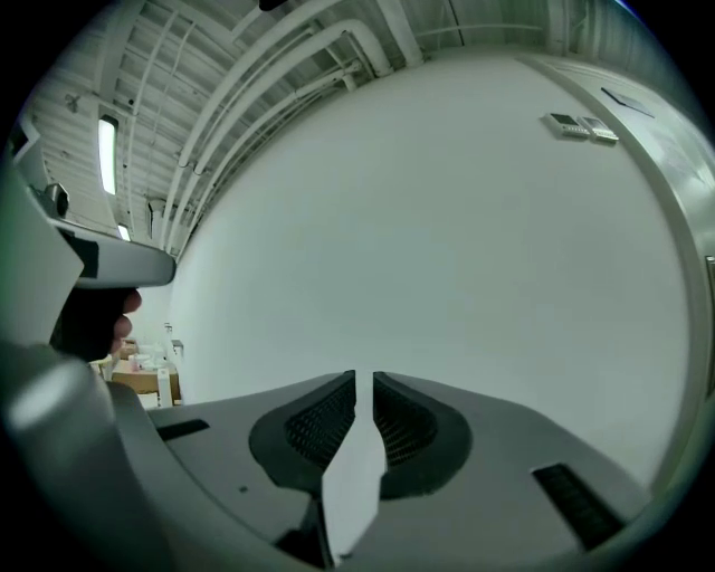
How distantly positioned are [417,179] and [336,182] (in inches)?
8.54

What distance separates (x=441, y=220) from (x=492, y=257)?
0.100 m

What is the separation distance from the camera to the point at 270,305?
1.365 ft

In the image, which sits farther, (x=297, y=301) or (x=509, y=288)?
(x=297, y=301)

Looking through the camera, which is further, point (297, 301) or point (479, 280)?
point (297, 301)

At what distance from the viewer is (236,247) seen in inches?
25.83

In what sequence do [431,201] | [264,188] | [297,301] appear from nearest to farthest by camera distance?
[431,201], [297,301], [264,188]

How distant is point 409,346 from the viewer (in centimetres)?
23.6

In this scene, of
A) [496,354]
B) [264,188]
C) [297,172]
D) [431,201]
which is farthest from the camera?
[264,188]

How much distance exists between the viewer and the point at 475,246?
223mm

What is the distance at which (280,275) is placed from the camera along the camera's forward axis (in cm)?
42.1

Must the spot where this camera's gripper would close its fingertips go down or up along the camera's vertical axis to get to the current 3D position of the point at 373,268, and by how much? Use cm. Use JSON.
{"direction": "up", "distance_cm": 8.3}

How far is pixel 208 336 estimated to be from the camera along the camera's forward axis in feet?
2.125

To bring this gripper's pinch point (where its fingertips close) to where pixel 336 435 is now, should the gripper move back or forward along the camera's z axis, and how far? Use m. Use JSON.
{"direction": "back", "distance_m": 0.029}

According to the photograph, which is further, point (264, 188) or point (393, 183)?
point (264, 188)

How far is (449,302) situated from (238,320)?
614 millimetres

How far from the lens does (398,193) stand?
1.011 feet

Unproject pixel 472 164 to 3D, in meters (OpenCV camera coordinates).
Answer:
(0.219, -0.234, 0.248)

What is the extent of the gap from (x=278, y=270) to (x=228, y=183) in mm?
1739

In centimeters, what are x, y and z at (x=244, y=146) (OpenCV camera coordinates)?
(-99.3, -120.3, 104.7)

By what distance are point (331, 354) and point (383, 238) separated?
234mm

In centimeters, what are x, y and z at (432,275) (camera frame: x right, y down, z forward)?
(11.3, -1.5, 24.4)

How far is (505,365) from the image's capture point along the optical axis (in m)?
0.169

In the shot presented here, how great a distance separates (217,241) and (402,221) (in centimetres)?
118.1

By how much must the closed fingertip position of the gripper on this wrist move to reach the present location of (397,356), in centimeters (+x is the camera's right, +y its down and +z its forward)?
(6.5, 5.5, 13.4)

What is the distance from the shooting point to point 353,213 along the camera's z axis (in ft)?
1.145

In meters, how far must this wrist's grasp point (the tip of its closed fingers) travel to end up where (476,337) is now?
0.190
